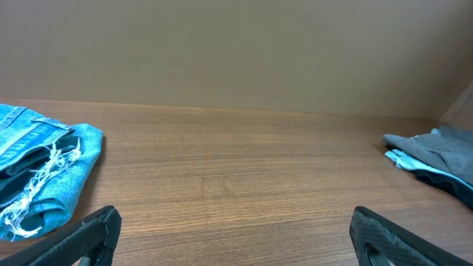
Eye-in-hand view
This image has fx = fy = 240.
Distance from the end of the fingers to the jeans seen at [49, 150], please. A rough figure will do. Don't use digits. Thirty-two centimetres
